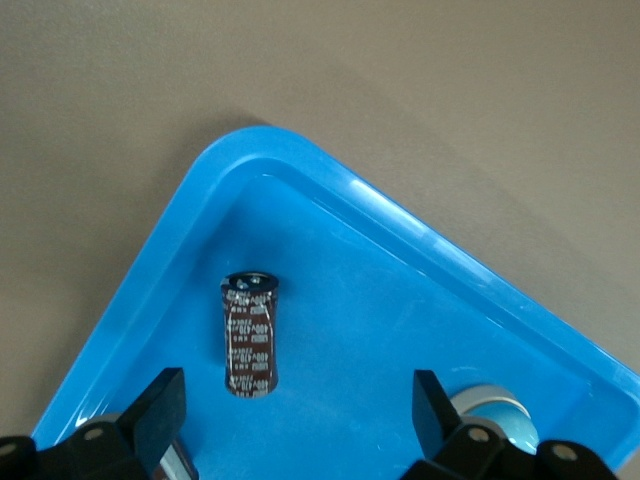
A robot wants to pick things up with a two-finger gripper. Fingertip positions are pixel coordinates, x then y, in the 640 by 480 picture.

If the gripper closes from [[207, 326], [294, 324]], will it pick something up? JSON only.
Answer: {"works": true}

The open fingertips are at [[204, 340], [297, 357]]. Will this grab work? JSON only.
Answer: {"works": true}

